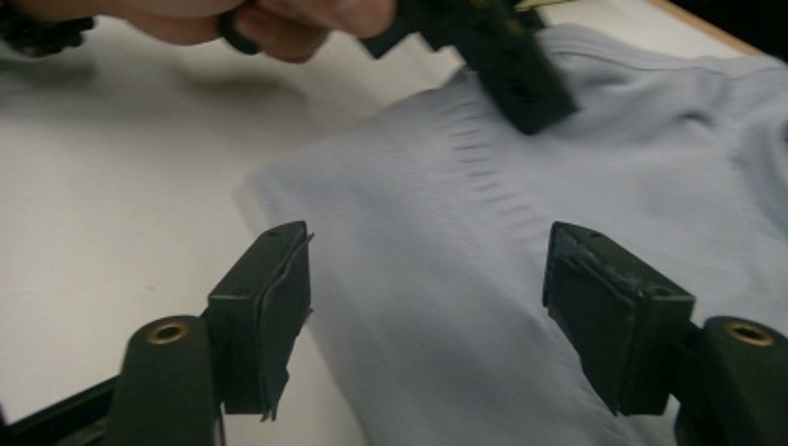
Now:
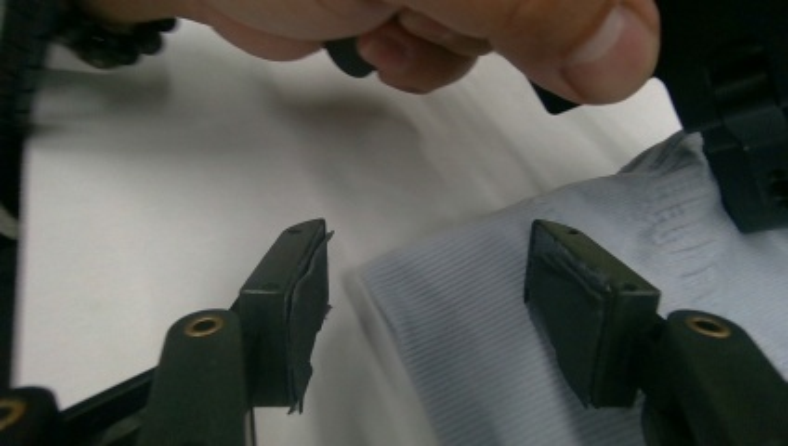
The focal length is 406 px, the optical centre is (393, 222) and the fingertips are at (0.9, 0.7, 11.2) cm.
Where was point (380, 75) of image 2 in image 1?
[265, 51]
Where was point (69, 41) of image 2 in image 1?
[4, 34]
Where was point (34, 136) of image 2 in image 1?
out of view
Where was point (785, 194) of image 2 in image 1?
[524, 95]
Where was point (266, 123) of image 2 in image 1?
[179, 99]
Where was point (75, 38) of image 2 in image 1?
[8, 31]
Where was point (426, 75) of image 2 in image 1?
[292, 42]
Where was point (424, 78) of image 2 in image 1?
[292, 44]
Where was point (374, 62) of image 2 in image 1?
[250, 36]
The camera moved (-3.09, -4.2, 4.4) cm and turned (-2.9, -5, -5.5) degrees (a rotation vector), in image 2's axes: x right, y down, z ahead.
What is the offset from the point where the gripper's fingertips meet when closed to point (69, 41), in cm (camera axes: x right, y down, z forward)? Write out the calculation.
In image 1: (4, 34)
Lens distortion: small
Without the rotation = (4, 34) rotated by (2.9, 5, 5.5) degrees = (77, -10)
Parallax in y = -10 - 41 = -51 px
Pixels from centre = -10 - 222 = -232 px
Depth = (focal length × move down - pixels from centre × move ahead) / parallax = (406 × (-4.2) - (-232) × 4.4) / (-51) = (-1705.2 - (-1020.8)) / (-51) = -684.4 / (-51) = 13.4 cm
Right of the camera = (x - centre x) × depth / focal length = (69 - 393) × 13.4 / 406 = -10.7 cm
Down from the camera = (y - centre y) × depth / focal length = (41 - 222) × 13.4 / 406 = -6.0 cm
From the fingertips = (right, down, depth) - fingertips = (-10.7, -6.0, 13.4) - (0.9, 0.7, 11.2) = (-11.6, -6.7, 2.2) cm
Between the fingers? no
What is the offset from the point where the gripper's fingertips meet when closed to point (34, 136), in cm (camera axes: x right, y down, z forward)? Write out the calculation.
In image 1: out of view, so can't triangulate
Depth by eye ≈ 13.4 cm
Right of the camera ≈ -12.0 cm
Down from the camera ≈ -2.9 cm
From the fingertips = (right, down, depth) - fingertips = (-12.0, -2.9, 13.4) - (0.9, 0.7, 11.2) = (-12.9, -3.6, 2.2) cm
Between the fingers? no
